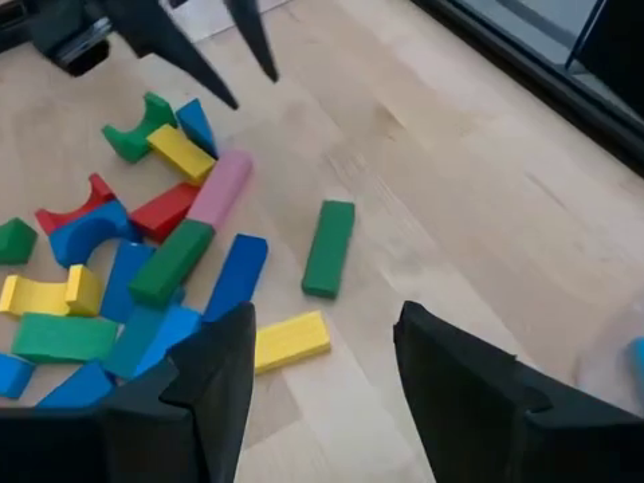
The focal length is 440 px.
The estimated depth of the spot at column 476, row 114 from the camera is 0.383 m.
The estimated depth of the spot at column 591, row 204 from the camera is 0.329 m.
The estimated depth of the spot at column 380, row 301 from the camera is 0.303 m.
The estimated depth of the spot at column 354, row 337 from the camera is 0.291 m.
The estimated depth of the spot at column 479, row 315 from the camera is 0.292 m.
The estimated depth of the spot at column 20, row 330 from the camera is 0.285 m.
